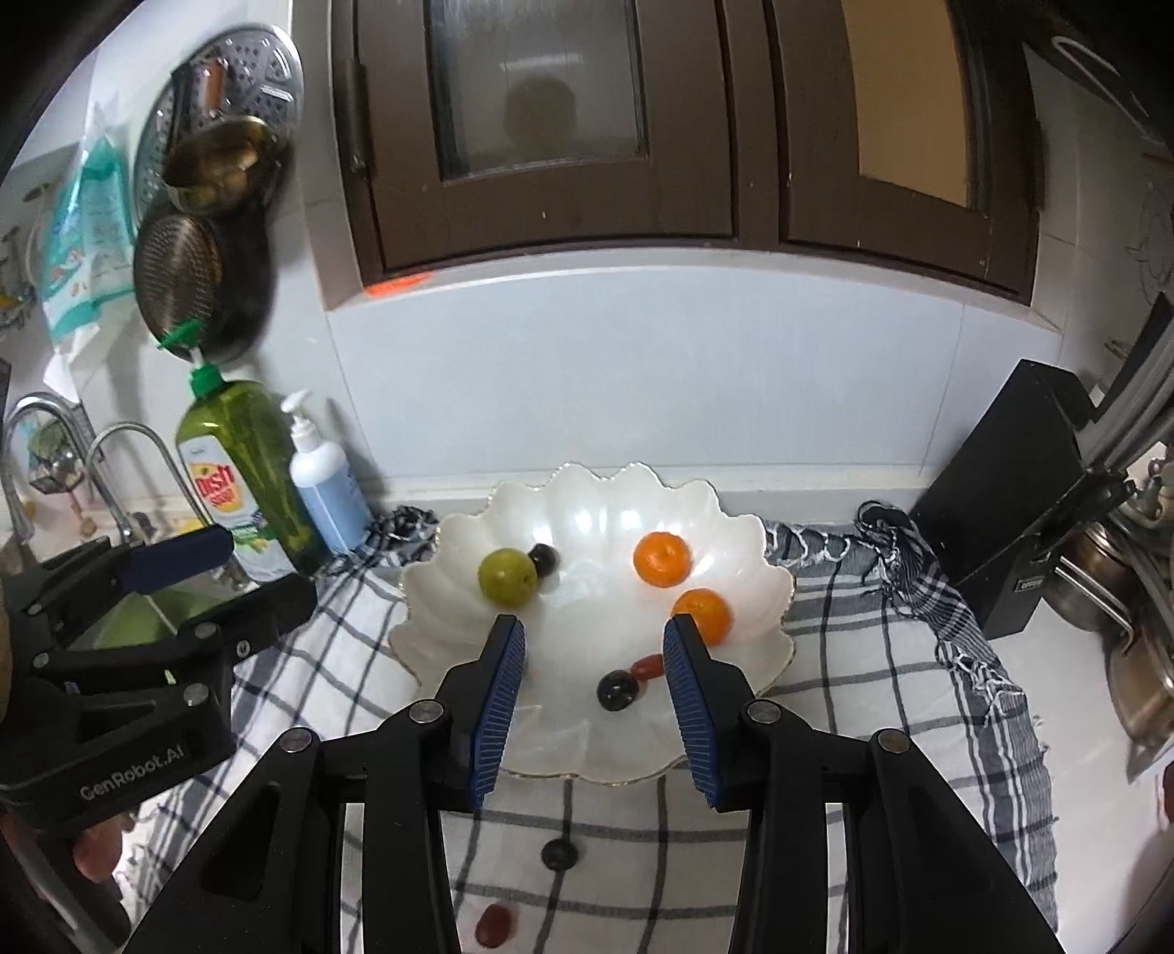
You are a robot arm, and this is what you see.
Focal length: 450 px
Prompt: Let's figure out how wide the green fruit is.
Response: approximately 4.9cm

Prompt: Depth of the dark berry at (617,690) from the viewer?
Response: approximately 28.3cm

